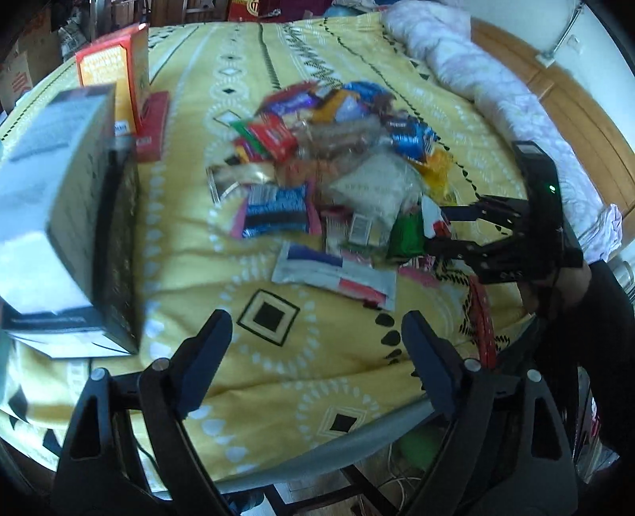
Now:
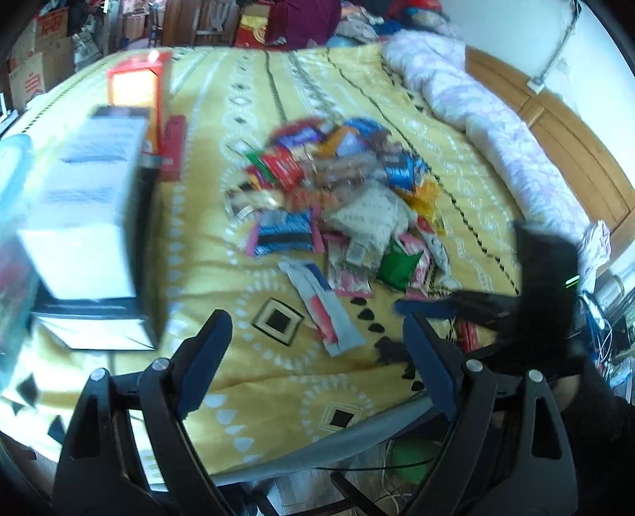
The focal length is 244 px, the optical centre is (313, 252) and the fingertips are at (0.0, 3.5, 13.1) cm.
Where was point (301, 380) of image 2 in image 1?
[295, 386]
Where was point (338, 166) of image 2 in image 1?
[337, 132]
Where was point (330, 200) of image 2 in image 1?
[328, 171]
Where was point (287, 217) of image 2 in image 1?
[278, 193]
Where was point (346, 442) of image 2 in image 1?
[348, 448]
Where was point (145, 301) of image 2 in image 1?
[110, 305]
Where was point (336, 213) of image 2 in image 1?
[336, 183]
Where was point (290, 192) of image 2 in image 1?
[283, 164]
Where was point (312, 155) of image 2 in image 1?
[307, 122]
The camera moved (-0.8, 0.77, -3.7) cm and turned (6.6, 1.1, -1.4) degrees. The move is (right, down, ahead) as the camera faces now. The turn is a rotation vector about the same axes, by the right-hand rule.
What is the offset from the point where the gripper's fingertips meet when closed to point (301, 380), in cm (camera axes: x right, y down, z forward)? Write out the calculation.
Match in image 1: (295, 386)
Lens distortion: large, but it mostly cancels out here
With the camera's turn undone = (295, 386) rotated by (-6.6, -1.1, 1.4) degrees = (285, 425)
Shift in y = 425 − 380 = 45 px
Pixels from centre = 425 − 252 = 173 px
Depth = (focal length × move down − pixels from centre × move ahead) ÷ shift = (244 × 0.77 − 173 × (-3.7)) ÷ 45 = (187.88 − (-640.1)) ÷ 45 = 827.98 ÷ 45 = 18.4 cm
Right of the camera ≈ -1.1 cm
Down from the camera ≈ 10.8 cm
From the fingertips = (right, down, depth) − fingertips = (-1.1, 10.8, 18.4) − (0.0, 3.5, 13.1) = (-1.1, 7.3, 5.3) cm
Would the fingertips close on that exact spot? no
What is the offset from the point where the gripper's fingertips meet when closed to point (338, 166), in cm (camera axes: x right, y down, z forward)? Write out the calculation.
Match in image 1: (337, 132)
Lens distortion: small
With the camera's turn undone = (337, 132) rotated by (-6.6, -1.1, 1.4) degrees = (334, 166)
Shift in x = 334 − 338 = -4 px, too small to triangulate
Depth by eye ≈ 30.5 cm
Right of the camera ≈ 3.2 cm
Down from the camera ≈ -11.3 cm
From the fingertips = (right, down, depth) − fingertips = (3.2, -11.3, 30.5) − (0.0, 3.5, 13.1) = (3.2, -14.8, 17.4) cm
Would the fingertips close on that exact spot? no
